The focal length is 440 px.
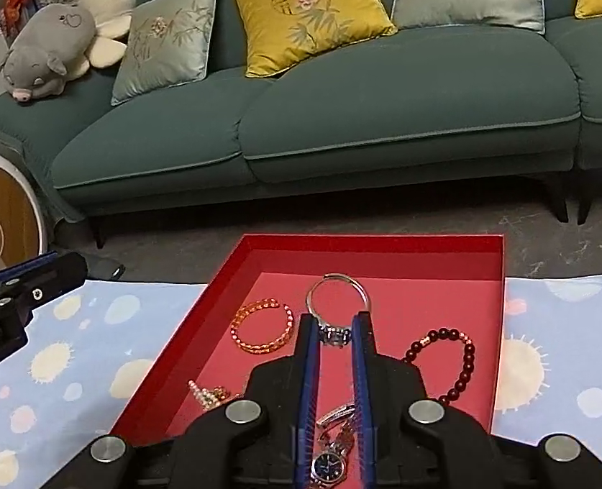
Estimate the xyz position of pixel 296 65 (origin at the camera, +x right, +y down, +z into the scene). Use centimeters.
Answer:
(-1.6, -47.9, 112.0)

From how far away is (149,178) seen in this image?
1.057 meters

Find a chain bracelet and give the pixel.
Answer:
(262, 325)

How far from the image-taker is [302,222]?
1.227m

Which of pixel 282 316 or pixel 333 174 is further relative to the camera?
pixel 333 174

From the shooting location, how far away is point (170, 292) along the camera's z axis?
46.8 cm

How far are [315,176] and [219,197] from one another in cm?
28.7

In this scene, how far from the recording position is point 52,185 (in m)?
1.245

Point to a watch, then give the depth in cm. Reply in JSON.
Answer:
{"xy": [331, 453], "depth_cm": 26.2}

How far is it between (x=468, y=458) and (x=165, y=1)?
1.585 meters

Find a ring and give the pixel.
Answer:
[338,298]

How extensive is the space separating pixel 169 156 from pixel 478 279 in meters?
0.843

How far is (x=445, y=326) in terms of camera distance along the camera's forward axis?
32.6 centimetres

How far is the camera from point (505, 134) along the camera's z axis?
733 mm

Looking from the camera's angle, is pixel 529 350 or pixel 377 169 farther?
pixel 377 169

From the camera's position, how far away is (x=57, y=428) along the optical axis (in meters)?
0.349

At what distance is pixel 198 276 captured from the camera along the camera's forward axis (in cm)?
117.8

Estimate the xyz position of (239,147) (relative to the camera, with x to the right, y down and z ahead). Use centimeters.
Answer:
(-13.7, -21.0, 94.9)

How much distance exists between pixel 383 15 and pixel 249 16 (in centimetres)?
39.5

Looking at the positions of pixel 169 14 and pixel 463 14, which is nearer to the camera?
pixel 463 14
